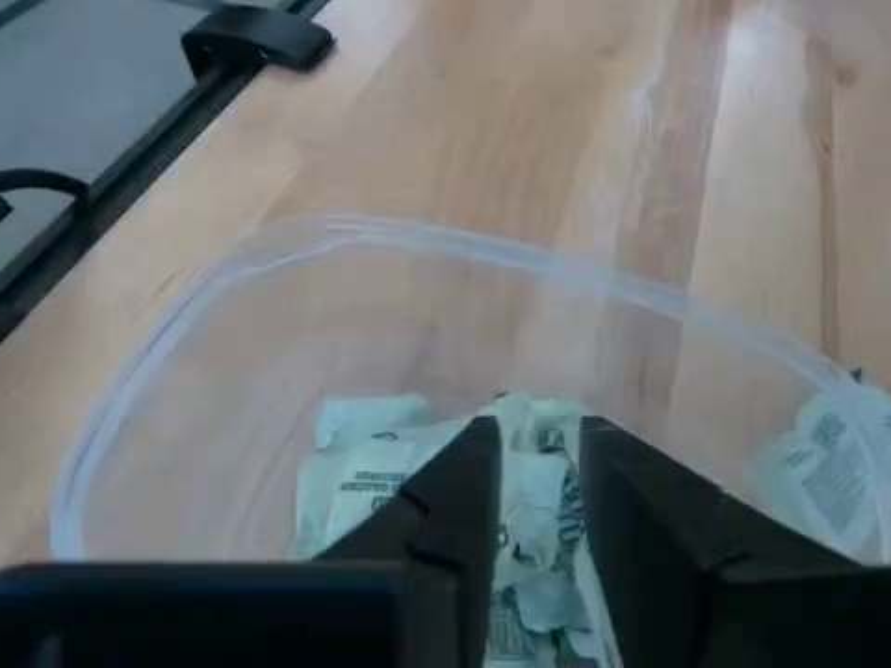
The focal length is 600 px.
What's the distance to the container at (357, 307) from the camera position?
Somewhere near 17.8 cm.
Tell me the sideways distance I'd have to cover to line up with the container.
For the container: 4.7 cm left.
